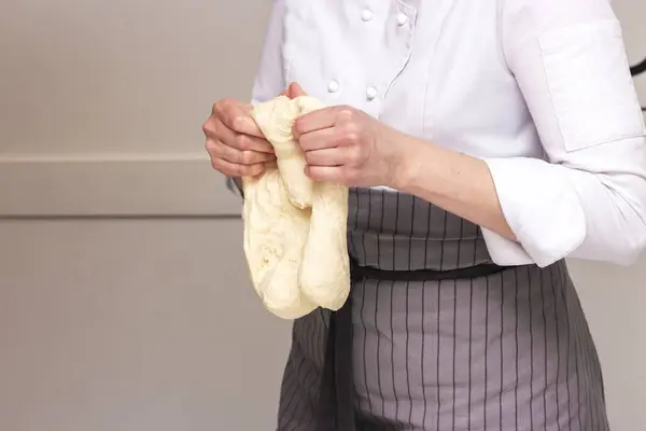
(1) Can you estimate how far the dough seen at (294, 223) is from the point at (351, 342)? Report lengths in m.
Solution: 0.17 meters
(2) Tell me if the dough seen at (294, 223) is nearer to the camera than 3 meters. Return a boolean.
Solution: True
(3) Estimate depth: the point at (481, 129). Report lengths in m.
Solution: 1.39 meters
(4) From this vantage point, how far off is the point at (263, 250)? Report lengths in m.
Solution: 1.46 meters
